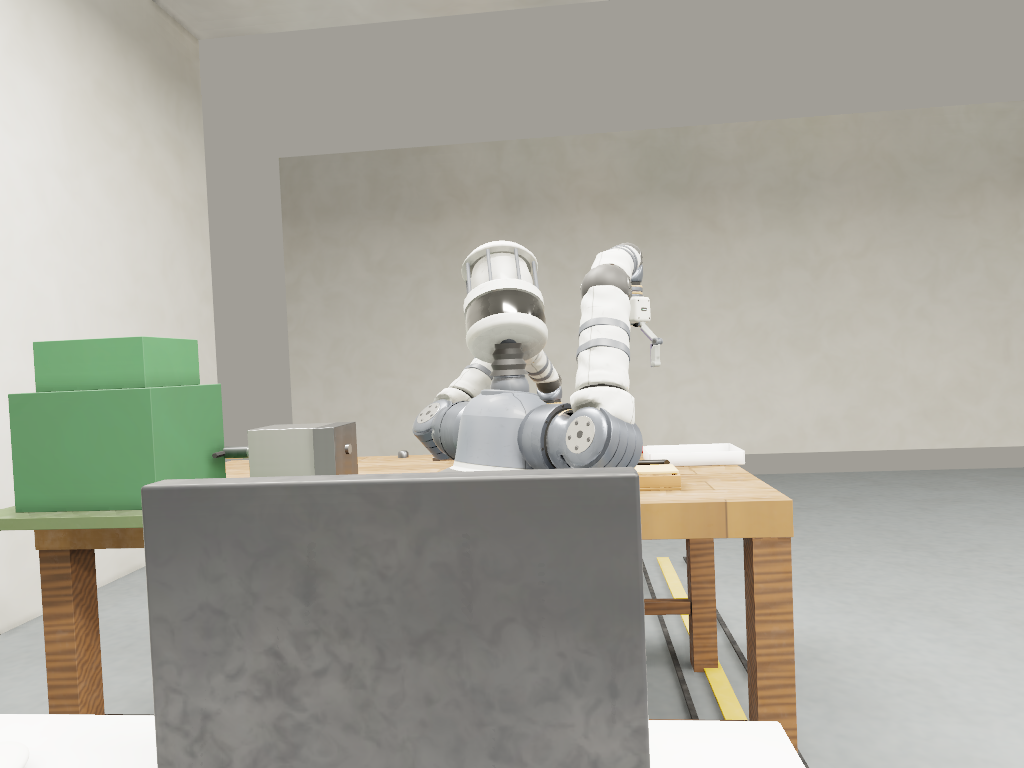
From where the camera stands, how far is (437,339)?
8.217 m

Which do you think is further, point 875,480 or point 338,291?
point 338,291

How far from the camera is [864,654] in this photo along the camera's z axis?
255.6cm

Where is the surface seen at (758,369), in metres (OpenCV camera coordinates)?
(2.984, -0.176, 7.852)

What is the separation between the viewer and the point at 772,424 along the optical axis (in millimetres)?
7857

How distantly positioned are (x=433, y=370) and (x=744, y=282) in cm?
396.9

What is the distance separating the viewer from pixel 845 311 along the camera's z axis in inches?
304.54

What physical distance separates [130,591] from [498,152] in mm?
6291

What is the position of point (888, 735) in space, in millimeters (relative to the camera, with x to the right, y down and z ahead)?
(1168, 1090, 2012)

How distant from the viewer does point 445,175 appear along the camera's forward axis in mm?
8142

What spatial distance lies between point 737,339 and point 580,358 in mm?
7326

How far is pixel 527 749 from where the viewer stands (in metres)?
0.626

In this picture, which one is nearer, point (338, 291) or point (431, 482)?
point (431, 482)

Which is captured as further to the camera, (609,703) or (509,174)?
(509,174)

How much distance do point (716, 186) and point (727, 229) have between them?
1.756ft

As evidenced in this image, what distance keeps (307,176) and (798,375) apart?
660.5 cm

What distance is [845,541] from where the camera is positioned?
160.97 inches

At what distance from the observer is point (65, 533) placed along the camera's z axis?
1.717 m

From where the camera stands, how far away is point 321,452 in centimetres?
175.7

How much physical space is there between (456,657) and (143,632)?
3.140 metres

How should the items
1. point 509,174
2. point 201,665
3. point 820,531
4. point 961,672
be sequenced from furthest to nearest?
point 509,174
point 820,531
point 961,672
point 201,665

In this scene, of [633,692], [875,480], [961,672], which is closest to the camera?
[633,692]

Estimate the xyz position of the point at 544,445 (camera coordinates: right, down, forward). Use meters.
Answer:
(0.051, 0.097, 1.023)
